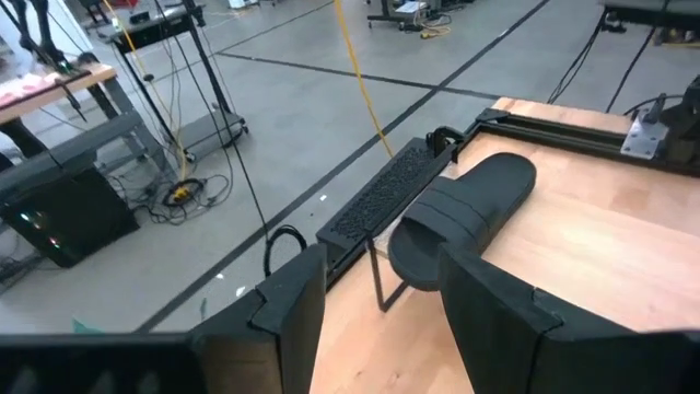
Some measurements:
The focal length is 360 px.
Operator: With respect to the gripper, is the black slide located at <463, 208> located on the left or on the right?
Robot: Right.
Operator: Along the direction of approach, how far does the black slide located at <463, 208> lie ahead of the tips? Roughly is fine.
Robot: 10 inches.
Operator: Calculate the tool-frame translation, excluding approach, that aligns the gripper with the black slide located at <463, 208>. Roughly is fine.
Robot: 4 inches right and 3 inches down.
